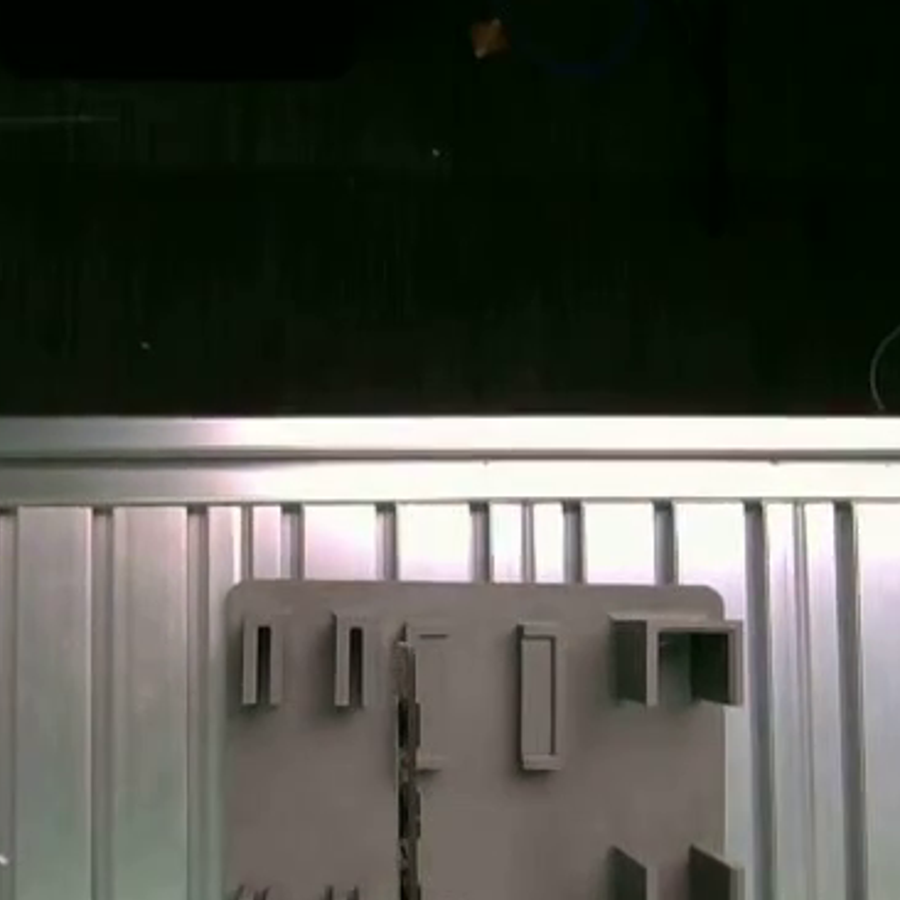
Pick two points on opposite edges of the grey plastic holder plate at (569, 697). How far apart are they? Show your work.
Real size ~ 20.5 cm
Edges: (227, 823), (721, 823)
Apparent size = 721 - 227 = 494 px
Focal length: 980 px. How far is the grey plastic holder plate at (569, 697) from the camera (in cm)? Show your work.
Distance = focal length * real size / apparent size = 980 * 20.5 / 494 = 40.7 cm
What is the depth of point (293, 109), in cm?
124.8
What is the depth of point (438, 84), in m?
1.26
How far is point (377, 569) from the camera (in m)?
0.41
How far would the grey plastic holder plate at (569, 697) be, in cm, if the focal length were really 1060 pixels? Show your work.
Distance = focal length * real size / apparent size = 1060 * 20.5 / 494 = 44.0 cm
